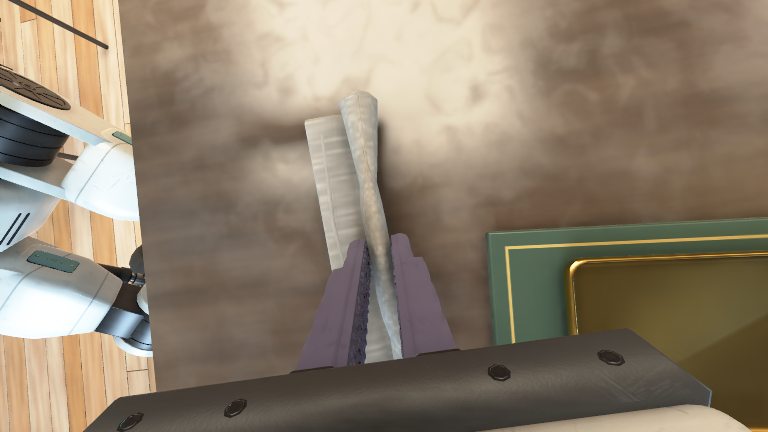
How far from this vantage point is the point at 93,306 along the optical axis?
1.801ft

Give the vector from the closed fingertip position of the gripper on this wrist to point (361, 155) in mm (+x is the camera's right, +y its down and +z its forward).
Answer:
(-12, -64, -17)

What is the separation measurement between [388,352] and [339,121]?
168 mm

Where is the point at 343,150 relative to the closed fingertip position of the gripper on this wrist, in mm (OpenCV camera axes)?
(-27, -73, 10)

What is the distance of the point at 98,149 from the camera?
467 mm

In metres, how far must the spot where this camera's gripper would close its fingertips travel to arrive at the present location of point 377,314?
0.044

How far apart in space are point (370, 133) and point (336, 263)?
91 millimetres

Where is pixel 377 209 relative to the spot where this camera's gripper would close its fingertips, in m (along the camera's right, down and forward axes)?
(-0.002, -0.029, -0.019)

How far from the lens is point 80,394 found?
3.572ft

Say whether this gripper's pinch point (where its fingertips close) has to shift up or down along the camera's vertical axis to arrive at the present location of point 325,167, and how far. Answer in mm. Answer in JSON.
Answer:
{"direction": "up", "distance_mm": 60}

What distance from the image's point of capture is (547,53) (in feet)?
0.697

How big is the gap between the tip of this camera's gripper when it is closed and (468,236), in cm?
6.4

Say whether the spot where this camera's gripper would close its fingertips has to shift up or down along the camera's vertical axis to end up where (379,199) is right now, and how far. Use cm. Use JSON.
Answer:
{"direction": "up", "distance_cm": 3.6}

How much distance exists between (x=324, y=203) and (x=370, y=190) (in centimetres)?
4.3

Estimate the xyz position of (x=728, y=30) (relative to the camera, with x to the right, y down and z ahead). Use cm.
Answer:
(22.8, -12.3, 19.9)

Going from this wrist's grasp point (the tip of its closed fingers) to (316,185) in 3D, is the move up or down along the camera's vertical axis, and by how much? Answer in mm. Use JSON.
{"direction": "up", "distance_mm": 47}

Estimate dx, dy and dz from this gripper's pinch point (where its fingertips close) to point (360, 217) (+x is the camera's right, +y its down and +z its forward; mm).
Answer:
(-14, -24, 8)

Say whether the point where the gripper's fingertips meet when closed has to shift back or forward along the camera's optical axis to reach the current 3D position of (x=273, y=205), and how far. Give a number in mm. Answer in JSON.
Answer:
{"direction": "forward", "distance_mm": 26}

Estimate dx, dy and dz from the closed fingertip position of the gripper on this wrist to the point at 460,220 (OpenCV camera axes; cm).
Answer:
(5.7, -2.2, 0.9)

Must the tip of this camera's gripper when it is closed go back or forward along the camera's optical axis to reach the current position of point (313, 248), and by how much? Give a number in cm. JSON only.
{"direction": "forward", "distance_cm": 2.1}
